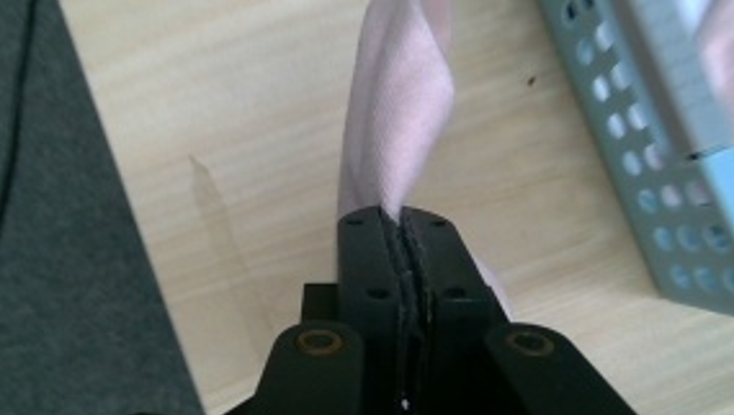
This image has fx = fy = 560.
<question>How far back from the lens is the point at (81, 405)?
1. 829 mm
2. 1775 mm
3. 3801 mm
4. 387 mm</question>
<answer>1.</answer>
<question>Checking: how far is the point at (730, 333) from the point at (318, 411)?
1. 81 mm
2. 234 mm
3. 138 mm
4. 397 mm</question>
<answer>2.</answer>
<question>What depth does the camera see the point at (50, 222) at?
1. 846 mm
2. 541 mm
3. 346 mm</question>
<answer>1.</answer>
